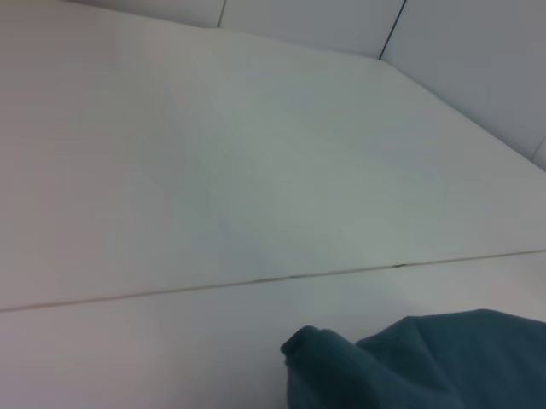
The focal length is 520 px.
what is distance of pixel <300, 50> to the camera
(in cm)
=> 93.7 cm
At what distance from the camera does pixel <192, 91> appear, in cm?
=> 61.6 cm
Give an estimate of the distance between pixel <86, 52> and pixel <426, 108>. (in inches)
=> 22.3 in
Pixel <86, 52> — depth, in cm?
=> 60.6 cm
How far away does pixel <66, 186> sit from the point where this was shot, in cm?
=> 38.4 cm
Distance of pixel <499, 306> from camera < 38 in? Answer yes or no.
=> Yes
